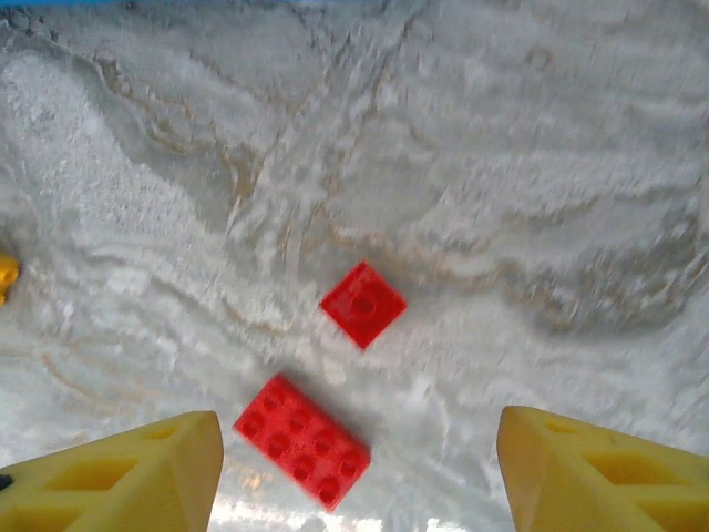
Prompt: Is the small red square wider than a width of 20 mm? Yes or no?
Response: yes

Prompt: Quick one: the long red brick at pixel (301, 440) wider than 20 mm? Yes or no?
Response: yes

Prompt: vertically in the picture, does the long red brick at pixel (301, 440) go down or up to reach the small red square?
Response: up

